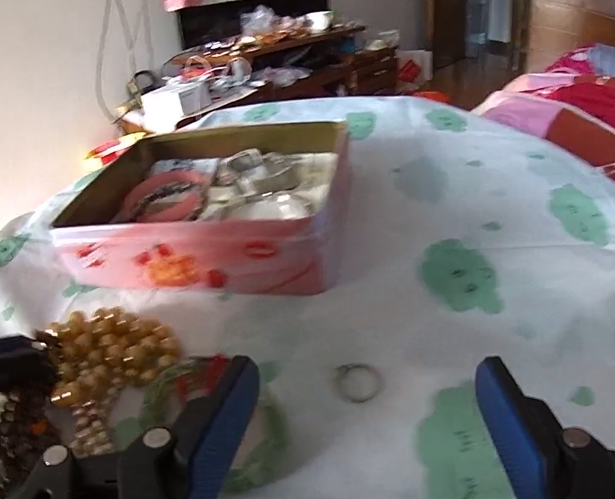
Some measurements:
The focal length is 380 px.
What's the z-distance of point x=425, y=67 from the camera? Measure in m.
In this image, the depth of point x=425, y=67 is roughly 2.544 m.
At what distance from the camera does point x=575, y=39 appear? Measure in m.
The camera sees point x=575, y=39 at a depth of 1.943 m.
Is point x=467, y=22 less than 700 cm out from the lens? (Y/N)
Y
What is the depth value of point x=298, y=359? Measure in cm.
Seen from the camera, point x=298, y=359 lies at a depth of 17.3 cm.
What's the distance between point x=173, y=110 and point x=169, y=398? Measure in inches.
The 3D distance between point x=173, y=110 and point x=169, y=398 comes to 44.5 in.
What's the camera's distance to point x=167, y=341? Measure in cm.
Relative to the camera, point x=167, y=341 sits at a depth of 17.9 cm.
